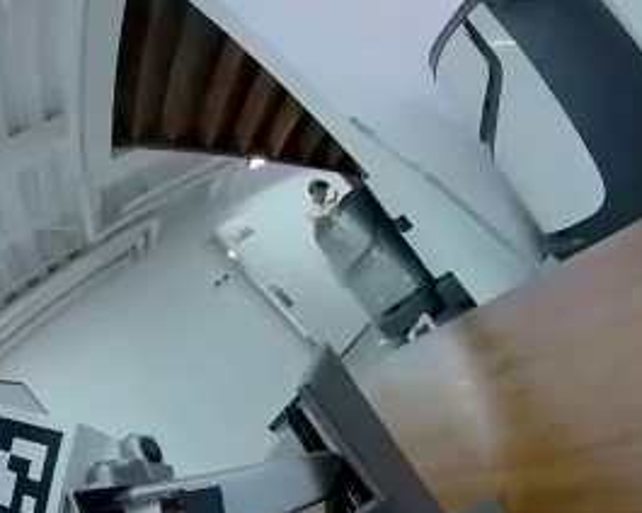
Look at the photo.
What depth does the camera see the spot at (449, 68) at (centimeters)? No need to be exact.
125 cm

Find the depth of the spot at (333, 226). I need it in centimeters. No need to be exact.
261 cm

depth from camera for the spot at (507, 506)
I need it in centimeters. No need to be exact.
18 cm

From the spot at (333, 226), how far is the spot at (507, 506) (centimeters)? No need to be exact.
246 cm

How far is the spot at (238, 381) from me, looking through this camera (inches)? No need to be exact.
133 in

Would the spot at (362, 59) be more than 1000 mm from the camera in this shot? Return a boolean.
true

